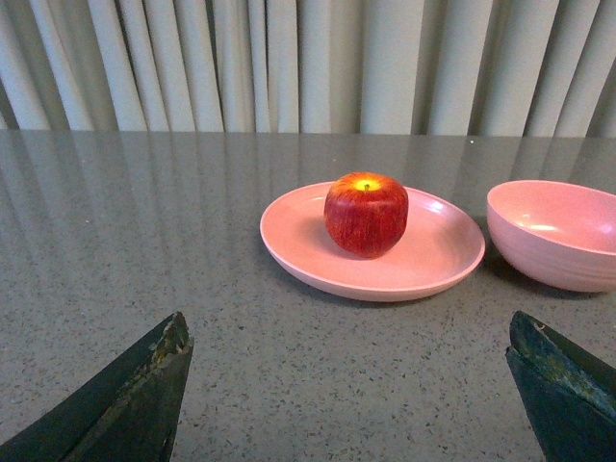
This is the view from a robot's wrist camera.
Give me the side offset to the plate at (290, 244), measured from the fingertips. Answer in a sentence.
My estimate is 2.4 cm left.

The apple — left of the gripper or not? True or false?
False

Give the along-axis distance from the fingertip plane to the plate. Tell me briefly.
Close to 22.1 cm.

